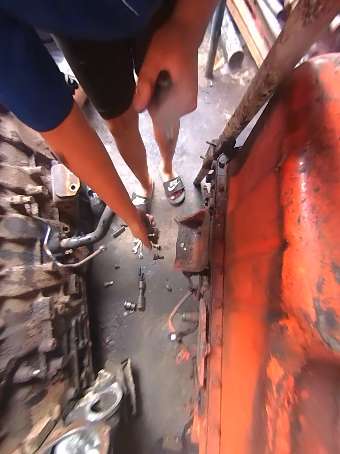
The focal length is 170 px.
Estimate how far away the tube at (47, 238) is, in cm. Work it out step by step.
Opposite edges: (31, 216), (105, 250)
Physical size ≈ 25.0 cm
Size in pixels = √((105 - 31)² + (250 - 216)²) = 81 px
Distance from the camera = focal length · physical size / size in pixels = 170 · 25.0 / 81 = 52.5 cm
